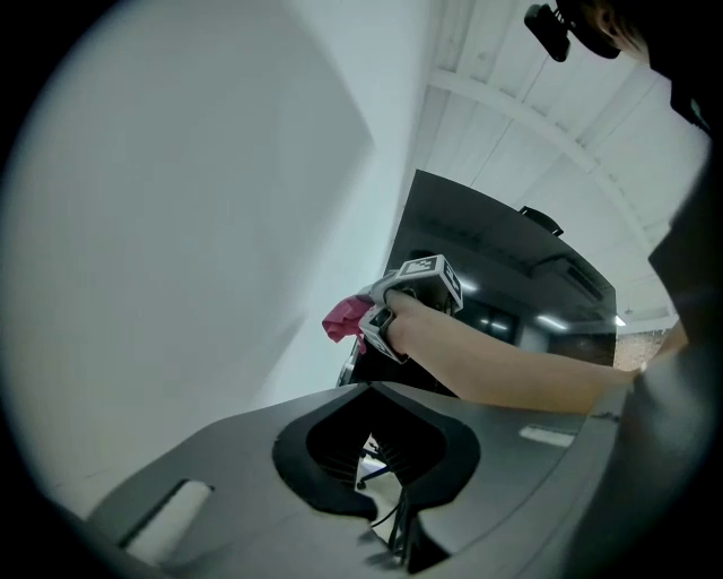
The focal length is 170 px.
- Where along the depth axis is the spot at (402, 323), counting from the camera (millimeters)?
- approximately 206 mm
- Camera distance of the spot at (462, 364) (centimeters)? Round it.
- approximately 14 cm
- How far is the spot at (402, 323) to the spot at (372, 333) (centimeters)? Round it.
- approximately 4 cm
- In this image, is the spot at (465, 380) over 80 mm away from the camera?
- yes
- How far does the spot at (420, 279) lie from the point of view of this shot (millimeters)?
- approximately 229 mm
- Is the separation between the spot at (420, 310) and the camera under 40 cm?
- yes
